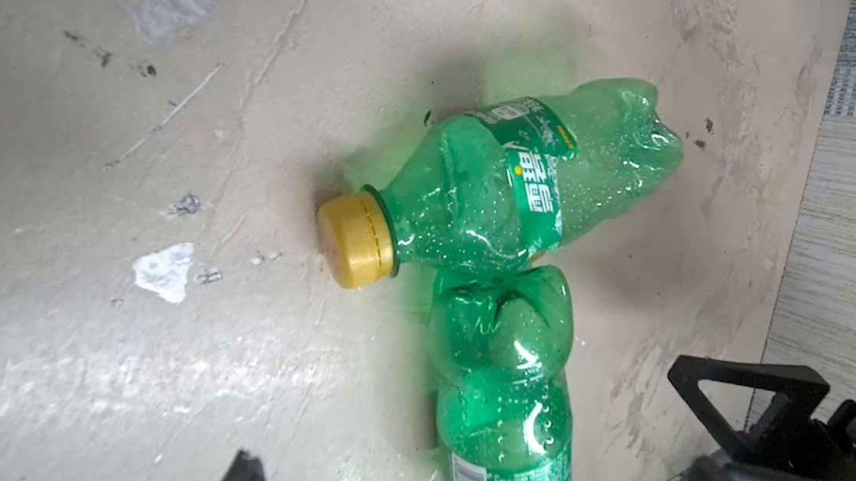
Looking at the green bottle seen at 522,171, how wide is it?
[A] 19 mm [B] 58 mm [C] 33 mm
[B]
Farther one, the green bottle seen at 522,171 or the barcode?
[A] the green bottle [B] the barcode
[B]
